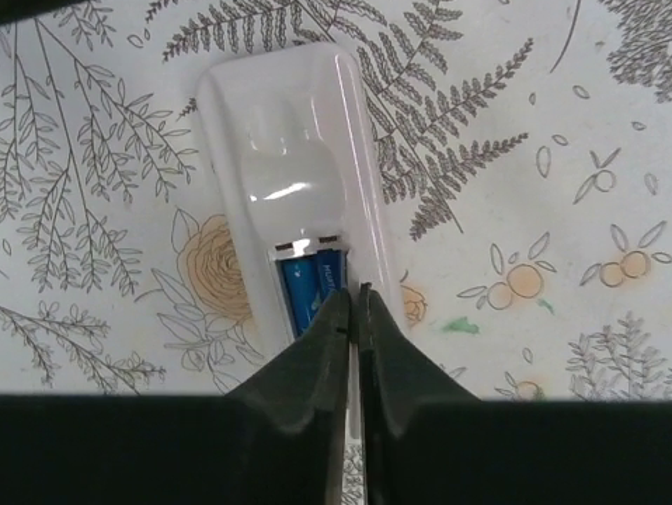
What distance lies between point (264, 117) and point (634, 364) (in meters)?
0.15

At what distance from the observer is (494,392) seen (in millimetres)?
200

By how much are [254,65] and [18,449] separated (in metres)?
0.14

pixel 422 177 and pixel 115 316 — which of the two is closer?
pixel 422 177

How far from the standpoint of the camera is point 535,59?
163 mm

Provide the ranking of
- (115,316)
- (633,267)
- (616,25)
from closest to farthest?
1. (616,25)
2. (633,267)
3. (115,316)

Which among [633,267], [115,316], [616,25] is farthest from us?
[115,316]

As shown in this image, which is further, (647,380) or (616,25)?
(647,380)

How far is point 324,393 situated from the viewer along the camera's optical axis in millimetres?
81

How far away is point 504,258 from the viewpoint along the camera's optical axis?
18.4 centimetres

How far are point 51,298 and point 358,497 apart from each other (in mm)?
140

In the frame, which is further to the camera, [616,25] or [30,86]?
[30,86]

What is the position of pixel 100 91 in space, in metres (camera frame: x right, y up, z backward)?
(-0.076, 0.052, -0.179)

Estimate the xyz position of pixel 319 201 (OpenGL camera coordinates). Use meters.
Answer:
(-0.005, 0.015, -0.165)

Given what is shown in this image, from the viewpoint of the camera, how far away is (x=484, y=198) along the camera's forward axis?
0.18 metres

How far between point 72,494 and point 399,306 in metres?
0.17

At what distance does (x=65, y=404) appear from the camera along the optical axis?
0.04 meters

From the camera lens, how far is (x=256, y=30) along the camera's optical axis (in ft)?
0.55

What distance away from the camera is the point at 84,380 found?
21.5 centimetres

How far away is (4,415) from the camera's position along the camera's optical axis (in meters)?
0.04

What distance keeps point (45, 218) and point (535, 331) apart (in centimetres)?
17.6

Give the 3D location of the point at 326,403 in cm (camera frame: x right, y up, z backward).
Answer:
(-0.1, -2.1, -7.7)
